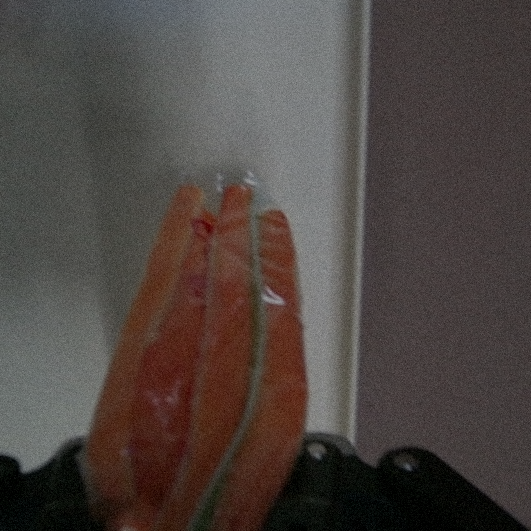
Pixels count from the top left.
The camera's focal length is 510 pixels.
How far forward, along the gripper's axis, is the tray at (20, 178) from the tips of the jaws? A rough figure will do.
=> about 2 inches
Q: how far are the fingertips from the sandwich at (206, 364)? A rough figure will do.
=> about 2 inches
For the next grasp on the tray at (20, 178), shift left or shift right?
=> left
